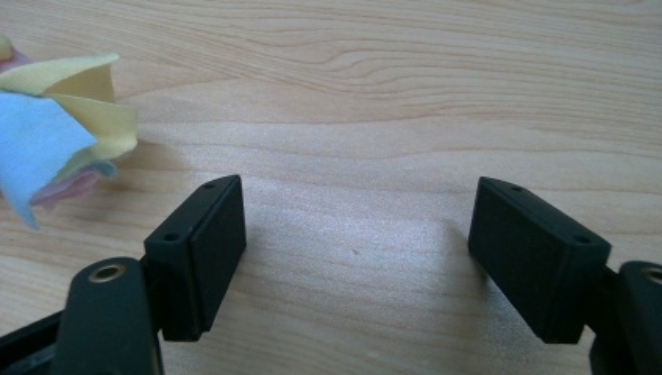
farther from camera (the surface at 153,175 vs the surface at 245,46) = The surface at 245,46
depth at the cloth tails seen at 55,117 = 8.4 cm
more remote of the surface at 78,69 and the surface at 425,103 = The surface at 425,103
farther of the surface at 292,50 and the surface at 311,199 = The surface at 292,50
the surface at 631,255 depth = 10.1 cm
